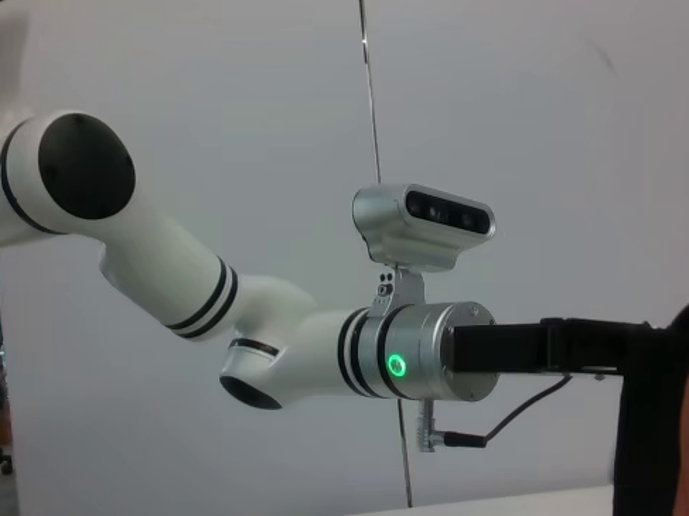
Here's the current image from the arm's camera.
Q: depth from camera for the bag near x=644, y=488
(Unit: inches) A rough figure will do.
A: About 15 inches from the camera.
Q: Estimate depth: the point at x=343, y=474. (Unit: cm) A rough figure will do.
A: It's 87 centimeters away.
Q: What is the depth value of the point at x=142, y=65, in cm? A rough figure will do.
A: Looks like 86 centimeters.
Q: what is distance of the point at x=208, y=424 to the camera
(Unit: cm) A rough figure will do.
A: It's 87 centimeters away.
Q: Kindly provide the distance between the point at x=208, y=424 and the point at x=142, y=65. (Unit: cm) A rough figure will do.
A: Straight line: 37 centimeters.
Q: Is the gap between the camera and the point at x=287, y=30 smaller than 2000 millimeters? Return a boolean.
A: true
